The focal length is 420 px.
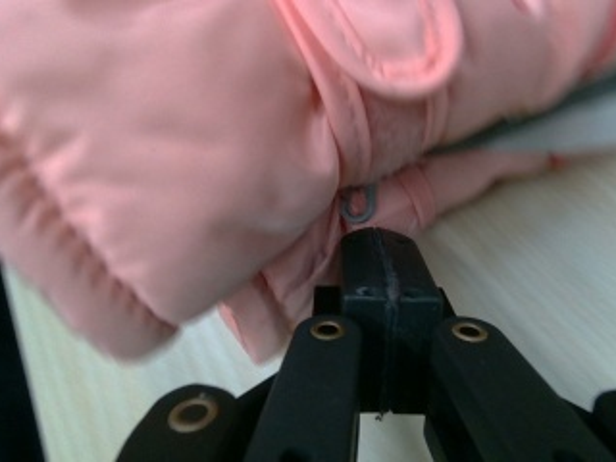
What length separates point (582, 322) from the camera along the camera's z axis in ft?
0.348

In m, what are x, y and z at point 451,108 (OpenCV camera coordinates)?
(0.036, -0.031, 0.103)

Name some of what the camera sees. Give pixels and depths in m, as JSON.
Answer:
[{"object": "glove", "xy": [164, 145], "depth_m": 0.069}]

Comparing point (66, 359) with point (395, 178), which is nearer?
point (395, 178)

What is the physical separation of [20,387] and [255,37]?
24.9 cm

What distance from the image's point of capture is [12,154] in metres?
0.068

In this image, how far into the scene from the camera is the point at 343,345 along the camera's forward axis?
65mm

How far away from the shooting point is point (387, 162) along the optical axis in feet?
0.347

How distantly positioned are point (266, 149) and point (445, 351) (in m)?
0.053

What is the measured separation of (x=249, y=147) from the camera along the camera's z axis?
0.268 feet

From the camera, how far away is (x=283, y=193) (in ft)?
0.302

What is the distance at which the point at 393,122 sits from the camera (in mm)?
99

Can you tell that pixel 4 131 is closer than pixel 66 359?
Yes

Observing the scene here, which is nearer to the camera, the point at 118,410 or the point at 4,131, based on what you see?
the point at 4,131

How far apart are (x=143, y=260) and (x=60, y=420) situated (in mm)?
105

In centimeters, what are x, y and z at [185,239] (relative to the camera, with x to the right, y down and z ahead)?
(-2.0, 0.1, 7.2)

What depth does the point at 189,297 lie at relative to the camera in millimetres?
77

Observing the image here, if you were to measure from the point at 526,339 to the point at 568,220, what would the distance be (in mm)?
37
